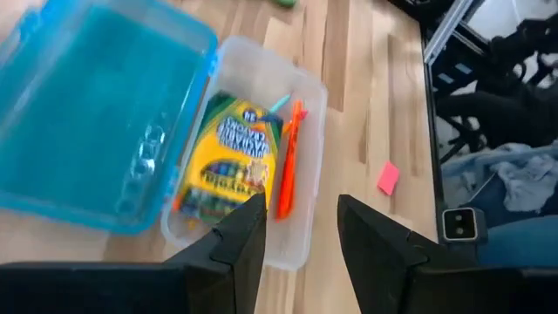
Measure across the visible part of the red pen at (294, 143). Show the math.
Real size ≈ 13.6 cm
Edge pixels: (282, 219), (301, 102)
Size in pixels = sqrt((301 - 282)^2 + (219 - 102)^2) = 119 px
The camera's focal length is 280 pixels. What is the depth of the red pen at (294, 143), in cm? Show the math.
Depth = focal length * real size / size in pixels = 280 * 13.6 / 119 = 32.0 cm
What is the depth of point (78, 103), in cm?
23.8
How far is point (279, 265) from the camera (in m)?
0.25
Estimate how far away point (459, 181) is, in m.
1.32
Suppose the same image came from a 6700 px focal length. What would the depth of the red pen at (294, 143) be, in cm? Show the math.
Depth = focal length * real size / size in pixels = 6700 * 13.6 / 119 = 765.7 cm
